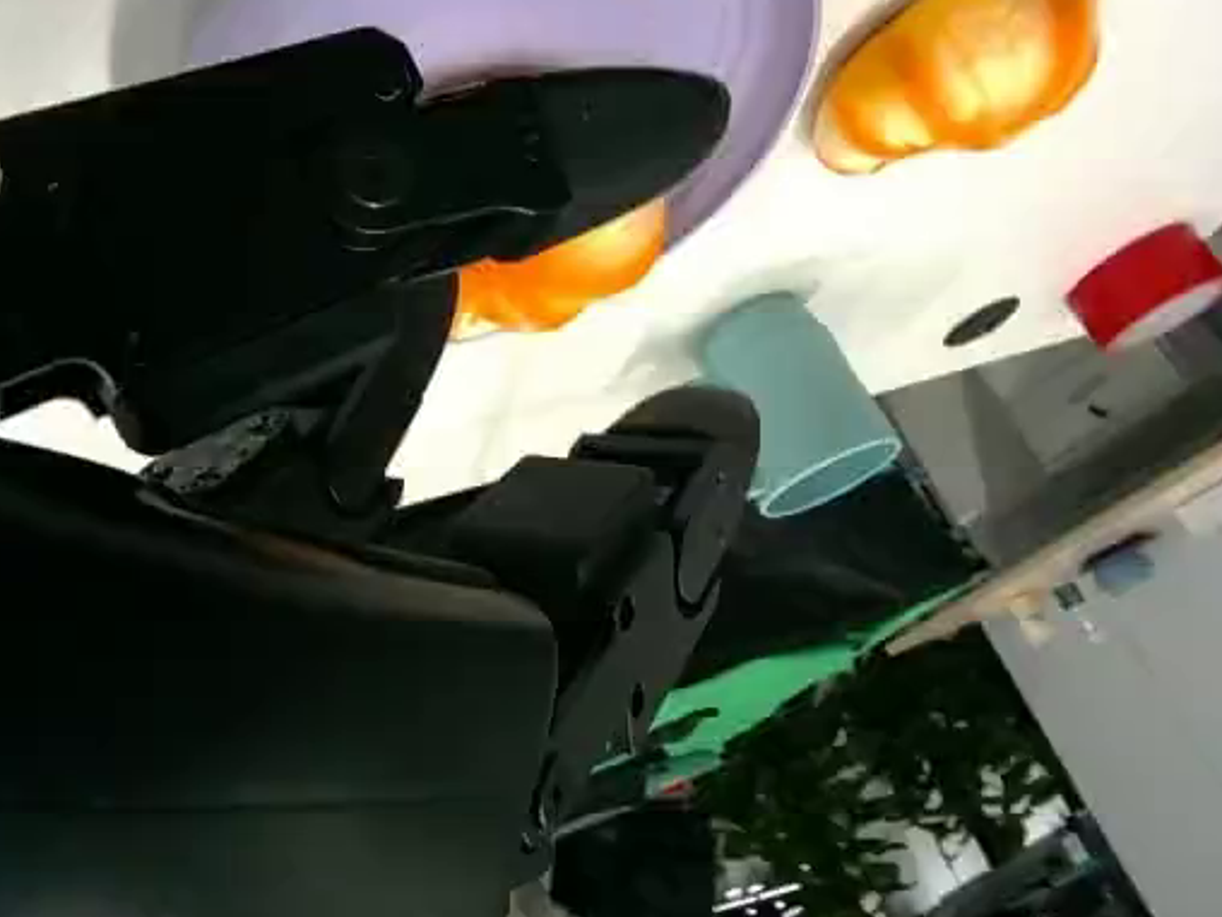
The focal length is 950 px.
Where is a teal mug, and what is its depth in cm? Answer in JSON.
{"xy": [826, 436], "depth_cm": 44.8}
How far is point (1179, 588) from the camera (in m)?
1.94
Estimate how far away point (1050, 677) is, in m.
2.28
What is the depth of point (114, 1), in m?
0.21
